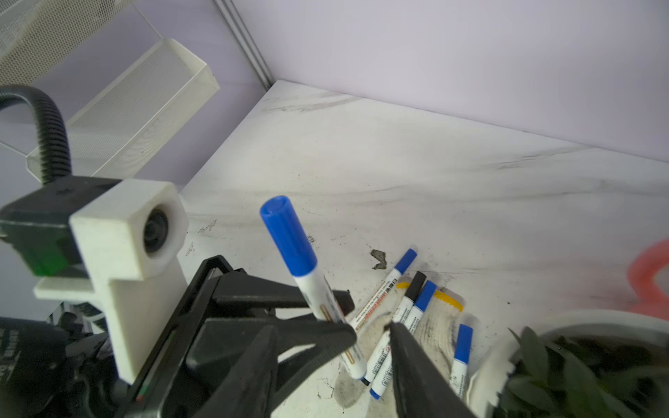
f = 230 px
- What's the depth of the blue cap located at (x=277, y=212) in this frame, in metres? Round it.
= 0.09
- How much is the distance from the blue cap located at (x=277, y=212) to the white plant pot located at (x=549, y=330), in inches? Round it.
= 7
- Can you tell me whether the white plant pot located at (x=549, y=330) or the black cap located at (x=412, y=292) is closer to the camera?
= white plant pot
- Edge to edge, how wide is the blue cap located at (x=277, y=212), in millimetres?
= 12
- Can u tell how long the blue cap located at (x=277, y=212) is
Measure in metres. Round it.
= 0.04
